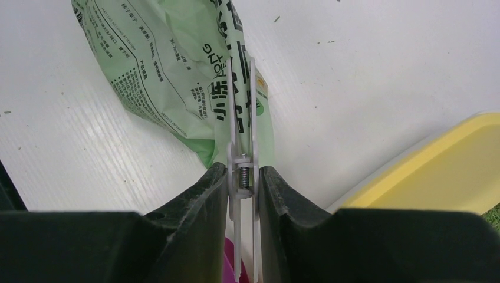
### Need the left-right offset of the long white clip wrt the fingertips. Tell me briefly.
Measured left/right from the fingertips, the long white clip sits 0.001 metres to the left.

